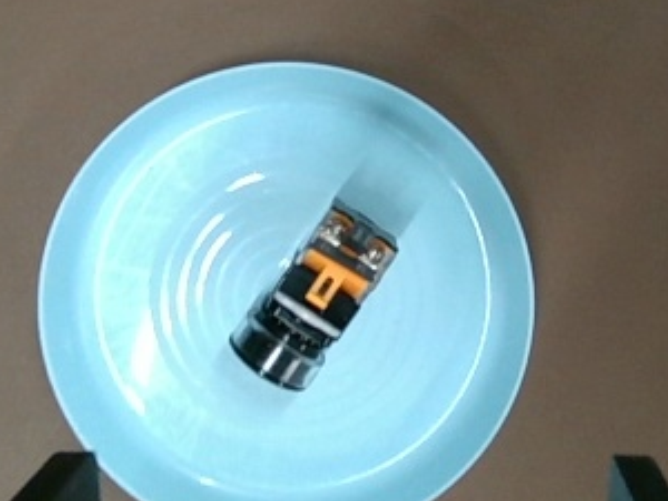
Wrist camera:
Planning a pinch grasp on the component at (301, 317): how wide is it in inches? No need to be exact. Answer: 1
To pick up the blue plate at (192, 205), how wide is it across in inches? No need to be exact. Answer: 7
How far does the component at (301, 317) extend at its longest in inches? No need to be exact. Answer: 3
